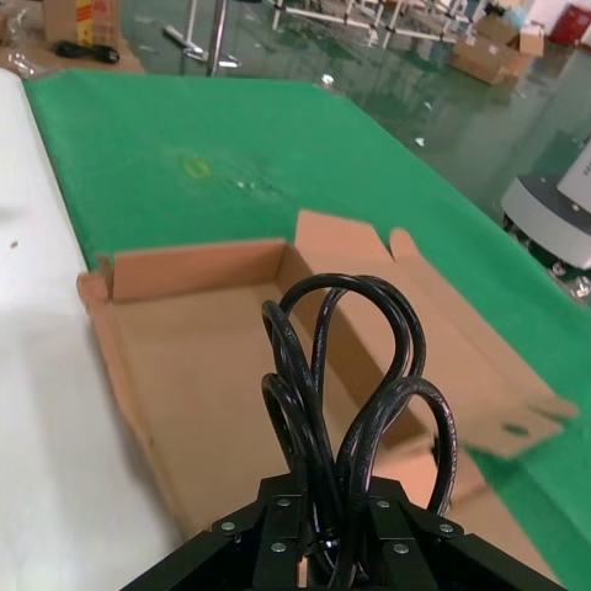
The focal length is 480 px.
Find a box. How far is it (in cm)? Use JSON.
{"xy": [79, 21], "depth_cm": 150.9}
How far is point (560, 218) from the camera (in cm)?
206.5
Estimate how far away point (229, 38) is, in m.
3.675
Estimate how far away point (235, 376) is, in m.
0.418
